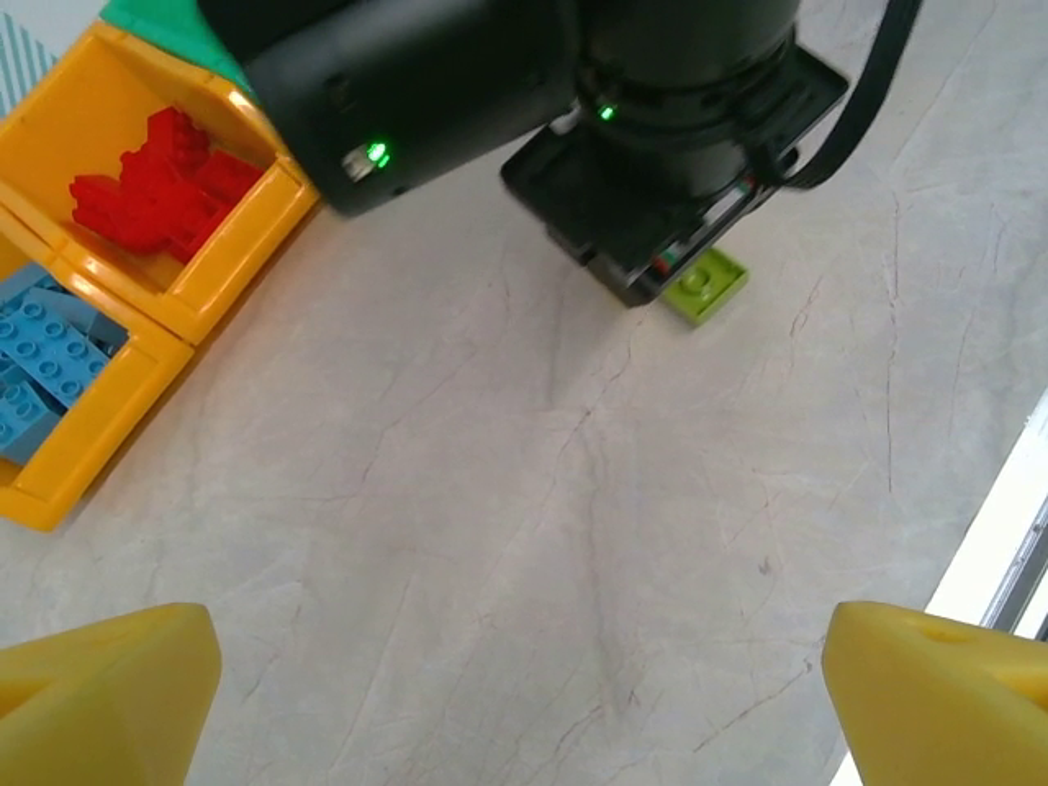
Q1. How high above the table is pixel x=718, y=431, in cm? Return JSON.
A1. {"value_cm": 0.0}

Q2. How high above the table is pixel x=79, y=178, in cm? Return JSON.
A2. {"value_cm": 3.7}

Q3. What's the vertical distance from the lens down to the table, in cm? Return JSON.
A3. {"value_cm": 27.9}

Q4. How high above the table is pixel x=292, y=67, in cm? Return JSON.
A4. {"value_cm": 20.5}

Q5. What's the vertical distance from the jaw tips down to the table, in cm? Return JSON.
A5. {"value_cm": 18.3}

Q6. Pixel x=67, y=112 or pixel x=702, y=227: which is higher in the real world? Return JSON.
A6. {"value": "pixel x=702, y=227"}

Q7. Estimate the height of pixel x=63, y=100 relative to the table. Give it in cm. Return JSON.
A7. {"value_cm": 6.8}

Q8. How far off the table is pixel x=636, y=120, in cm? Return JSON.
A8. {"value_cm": 14.0}

